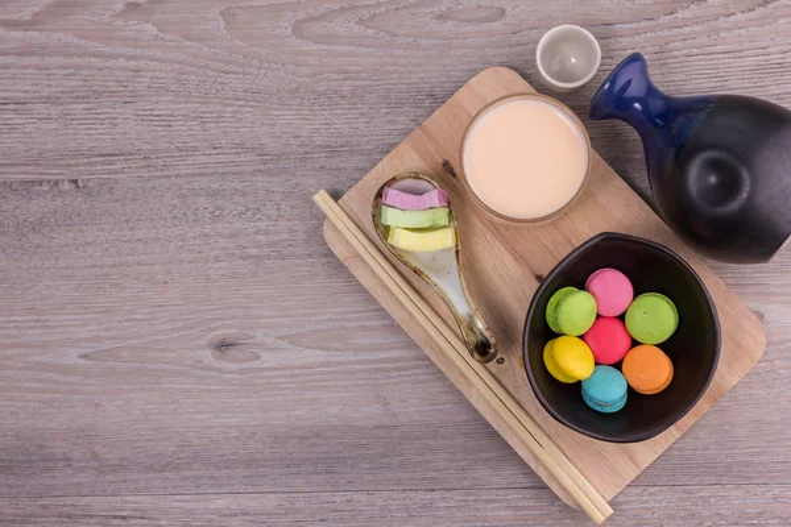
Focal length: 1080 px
Question: From this vantage point, how far off is the glass of milk tea? A rough figure will do. Reply in plain English.
Answer: From where the picture was taken, the glass of milk tea is about 23 inches away.

Question: How far away from the viewer does the candy on spoon at (415,218) sit? A rough figure will do. Reply in plain English.
Answer: The candy on spoon at (415,218) has a depth from the camera of 23 inches.

Question: How far from the camera would you say the wooden chopstick at (468,366) is? A rough figure will do. Reply in plain English.
Answer: The z-distance from the camera to the wooden chopstick at (468,366) is 22 inches.

Question: Point (210,84) is how far from the camera? A rough figure will do. Reply in plain English.
Answer: In camera coordinates, point (210,84) has a depth of 25 inches.

Question: What distance separates the ceramic spoon at (439,270) from the wooden chopstick at (468,366)? A rough figure will do. Reply in plain English.
Answer: Going straight from the ceramic spoon at (439,270) to the wooden chopstick at (468,366) covers 2 inches.

Question: Say whether the small white ceramic cup is located less than 10 inches from the camera that shot this.
Answer: no

Question: Could you work out the distance between the small white ceramic cup at (567,57) and the glass of milk tea at (525,157)? A rough figure will do. Reply in plain English.
Answer: From the small white ceramic cup at (567,57) to the glass of milk tea at (525,157) it is 3 inches.

